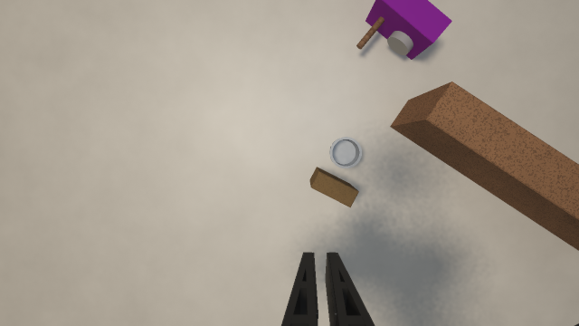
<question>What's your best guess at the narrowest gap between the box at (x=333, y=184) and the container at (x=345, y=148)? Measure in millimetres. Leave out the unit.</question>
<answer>11</answer>
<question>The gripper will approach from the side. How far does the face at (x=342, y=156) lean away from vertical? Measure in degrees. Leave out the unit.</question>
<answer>90</answer>
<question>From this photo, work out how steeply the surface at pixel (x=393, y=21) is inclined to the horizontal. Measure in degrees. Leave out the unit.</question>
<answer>90</answer>
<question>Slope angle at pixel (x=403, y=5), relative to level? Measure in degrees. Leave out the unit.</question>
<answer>0</answer>
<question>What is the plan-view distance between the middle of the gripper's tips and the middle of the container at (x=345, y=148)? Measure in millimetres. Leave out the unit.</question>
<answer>59</answer>
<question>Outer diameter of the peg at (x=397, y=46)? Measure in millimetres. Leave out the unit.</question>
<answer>24</answer>
